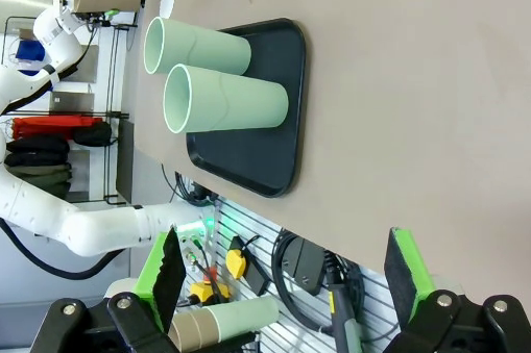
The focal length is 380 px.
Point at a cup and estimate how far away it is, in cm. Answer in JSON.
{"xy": [204, 99], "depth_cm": 44.2}
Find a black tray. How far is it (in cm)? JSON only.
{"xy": [256, 158], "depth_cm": 59.9}
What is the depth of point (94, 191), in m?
4.136
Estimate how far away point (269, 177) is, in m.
0.572
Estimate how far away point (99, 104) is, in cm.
397.4
